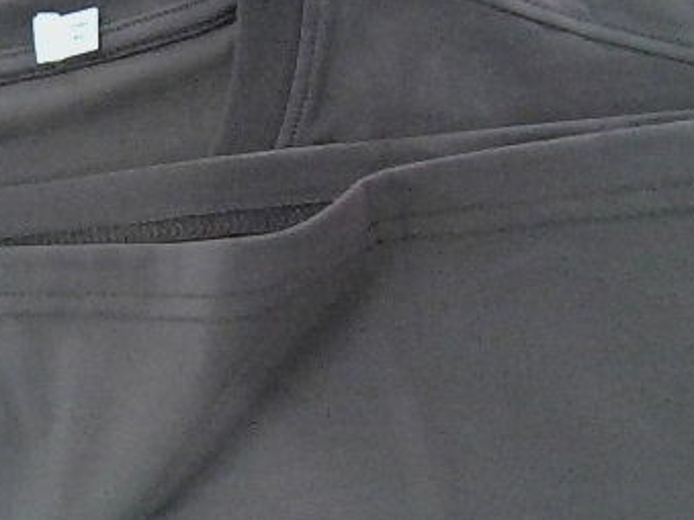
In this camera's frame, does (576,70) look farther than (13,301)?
No

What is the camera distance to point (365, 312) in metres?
0.257

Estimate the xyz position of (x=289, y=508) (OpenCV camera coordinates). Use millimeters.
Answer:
(-16, 69, 263)

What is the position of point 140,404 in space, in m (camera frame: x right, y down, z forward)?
(-0.059, 0.041, 0.265)

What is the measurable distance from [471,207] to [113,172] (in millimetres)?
98

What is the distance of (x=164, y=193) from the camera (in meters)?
0.258

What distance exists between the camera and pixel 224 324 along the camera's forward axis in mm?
258

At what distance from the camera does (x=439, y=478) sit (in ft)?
0.846

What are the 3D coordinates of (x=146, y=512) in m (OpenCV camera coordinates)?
(-0.058, 0.074, 0.270)

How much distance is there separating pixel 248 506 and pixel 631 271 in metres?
0.121

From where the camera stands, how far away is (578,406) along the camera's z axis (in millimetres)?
252

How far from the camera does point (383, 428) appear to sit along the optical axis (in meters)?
0.259

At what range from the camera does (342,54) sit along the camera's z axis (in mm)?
248

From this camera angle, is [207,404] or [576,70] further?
[207,404]

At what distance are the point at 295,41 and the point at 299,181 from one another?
0.036 metres

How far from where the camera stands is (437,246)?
9.96 inches

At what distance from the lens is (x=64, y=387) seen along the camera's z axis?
26.8 centimetres

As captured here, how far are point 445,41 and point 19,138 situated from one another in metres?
0.121

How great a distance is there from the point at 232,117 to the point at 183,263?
0.136 ft

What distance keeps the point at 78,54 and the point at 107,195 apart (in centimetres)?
4.0
